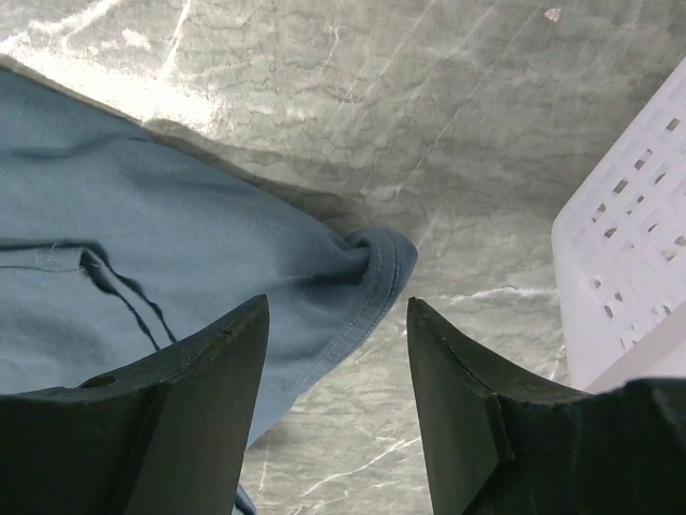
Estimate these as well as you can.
The nearer to the camera, of point x=285, y=180 and point x=461, y=41, is point x=461, y=41.
The depth at point x=131, y=167 is 15 centimeters.
Between point x=418, y=71 and point x=157, y=367, the one that comes first in depth is point x=157, y=367.
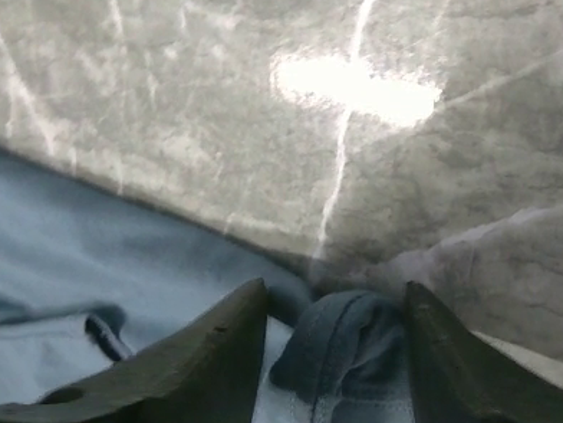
The nearer to the camera, of point x=19, y=238 and point x=290, y=406, is point x=290, y=406.
The depth at point x=184, y=69 is 16 centimeters.
Between point x=165, y=403 and point x=237, y=407, the one that comes first in depth is point x=165, y=403.
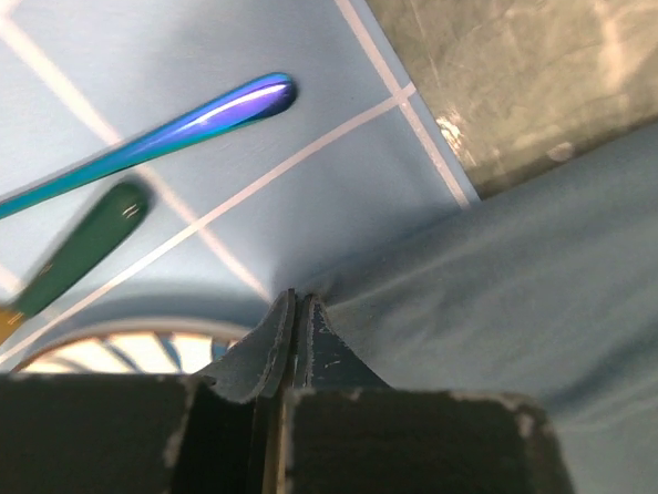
The nearer to the camera, of point x=154, y=34 and point x=99, y=176, is point x=154, y=34.
The depth at point x=521, y=17 is 12 centimeters.
Between point x=397, y=296 and point x=362, y=67, the one that comes first in depth is point x=362, y=67.
